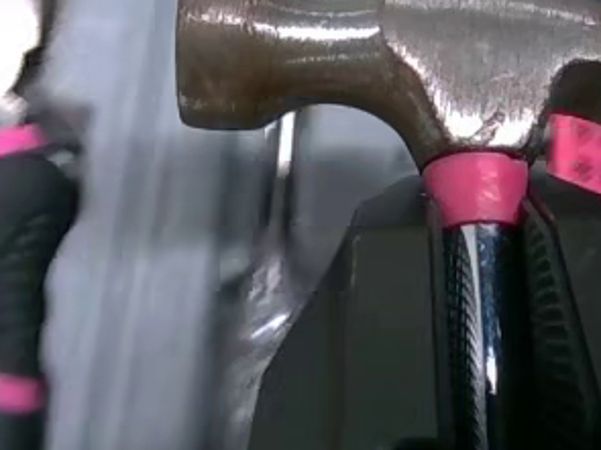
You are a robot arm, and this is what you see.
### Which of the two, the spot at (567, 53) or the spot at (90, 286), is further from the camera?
The spot at (90, 286)

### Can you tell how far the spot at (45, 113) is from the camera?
About 15.3 cm

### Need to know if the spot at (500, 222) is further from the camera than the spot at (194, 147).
No

